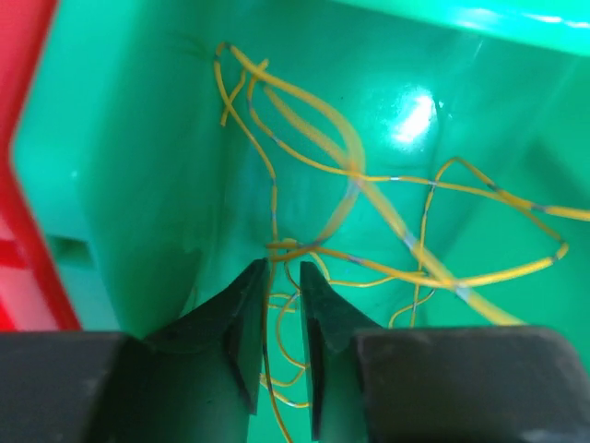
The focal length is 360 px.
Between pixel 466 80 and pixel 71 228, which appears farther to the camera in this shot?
pixel 466 80

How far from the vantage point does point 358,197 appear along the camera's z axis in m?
0.14

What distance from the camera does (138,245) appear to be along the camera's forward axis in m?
0.07

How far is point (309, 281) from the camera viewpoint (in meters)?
0.12

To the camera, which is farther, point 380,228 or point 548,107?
point 380,228

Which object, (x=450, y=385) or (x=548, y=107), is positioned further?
(x=548, y=107)

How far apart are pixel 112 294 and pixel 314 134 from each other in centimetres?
8.5

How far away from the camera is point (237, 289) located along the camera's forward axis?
112 millimetres

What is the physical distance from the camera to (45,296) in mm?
63

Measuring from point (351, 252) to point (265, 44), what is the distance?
0.09m

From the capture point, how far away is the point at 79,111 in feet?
0.15

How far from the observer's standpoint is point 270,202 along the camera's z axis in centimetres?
14.6

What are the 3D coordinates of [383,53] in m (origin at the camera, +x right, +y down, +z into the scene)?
(0.026, -0.052, 0.109)

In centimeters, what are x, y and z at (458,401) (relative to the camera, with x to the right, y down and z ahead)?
(1.4, 1.5, 3.1)

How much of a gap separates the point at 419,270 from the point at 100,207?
13.9 cm

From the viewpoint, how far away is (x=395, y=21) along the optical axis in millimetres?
101

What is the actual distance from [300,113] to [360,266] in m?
0.08
